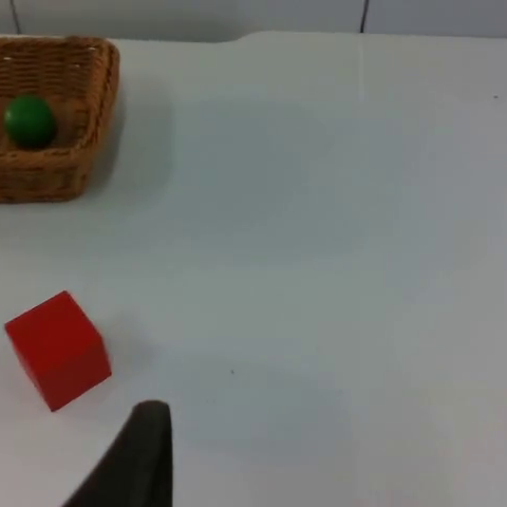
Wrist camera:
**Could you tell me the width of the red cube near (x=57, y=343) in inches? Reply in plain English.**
Close to 2.0 inches.

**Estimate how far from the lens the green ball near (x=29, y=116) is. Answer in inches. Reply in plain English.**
Roughly 21.9 inches.

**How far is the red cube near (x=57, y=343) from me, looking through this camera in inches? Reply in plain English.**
Close to 16.1 inches.

